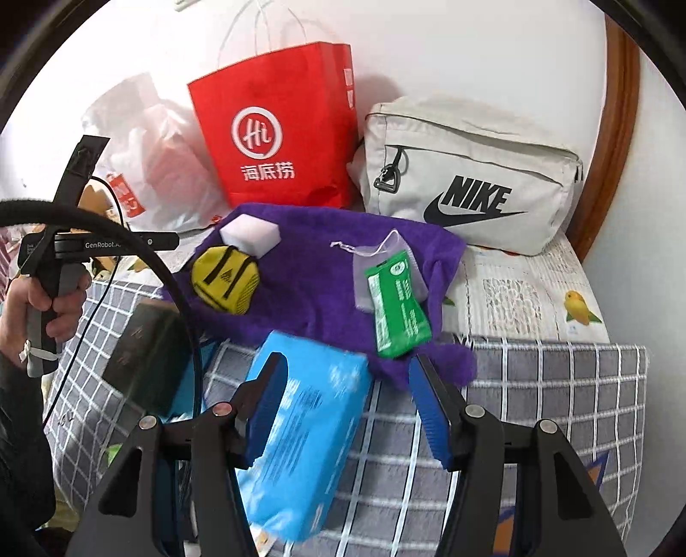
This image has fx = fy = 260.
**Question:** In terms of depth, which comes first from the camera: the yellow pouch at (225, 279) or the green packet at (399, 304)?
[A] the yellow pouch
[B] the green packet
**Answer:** B

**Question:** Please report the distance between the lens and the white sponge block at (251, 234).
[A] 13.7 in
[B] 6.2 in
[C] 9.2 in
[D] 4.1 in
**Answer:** A

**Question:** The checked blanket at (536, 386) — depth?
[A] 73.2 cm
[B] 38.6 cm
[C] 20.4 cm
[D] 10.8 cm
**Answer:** C

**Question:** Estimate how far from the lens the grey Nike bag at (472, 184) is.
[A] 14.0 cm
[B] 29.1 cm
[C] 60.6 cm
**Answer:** B

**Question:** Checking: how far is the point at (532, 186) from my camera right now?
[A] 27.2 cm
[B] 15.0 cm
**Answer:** A

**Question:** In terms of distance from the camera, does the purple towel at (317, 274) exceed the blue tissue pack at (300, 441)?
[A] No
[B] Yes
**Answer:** B

